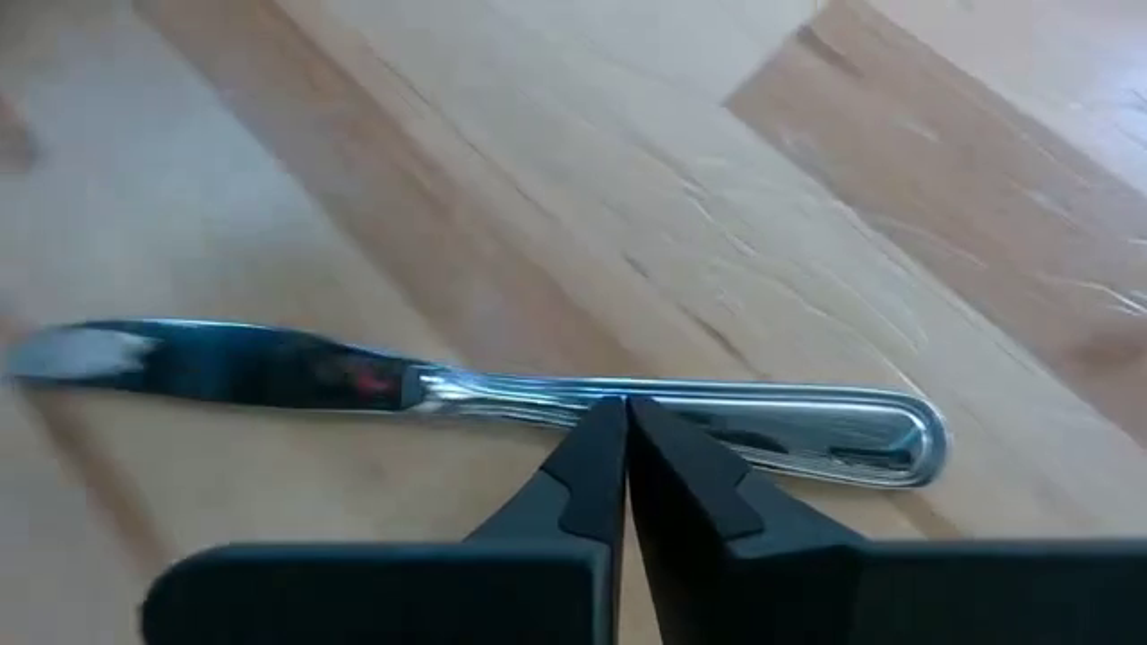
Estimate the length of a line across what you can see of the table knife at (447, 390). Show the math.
Actual size ≈ 22.1 cm
Edge pixels: (23, 344), (946, 446)
Size in pixels = √((946 - 23)² + (446 - 344)²) = 929 px
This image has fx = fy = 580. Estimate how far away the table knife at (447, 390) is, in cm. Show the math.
Depth = focal length · actual size / size in pixels = 580 · 22.1 / 929 = 13.8 cm
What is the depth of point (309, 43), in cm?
15.7
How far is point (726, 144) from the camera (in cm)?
13.8
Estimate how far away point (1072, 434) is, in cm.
11.8
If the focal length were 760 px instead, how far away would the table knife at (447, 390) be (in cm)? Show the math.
Depth = focal length · actual size / size in pixels = 760 · 22.1 / 929 = 18.1 cm
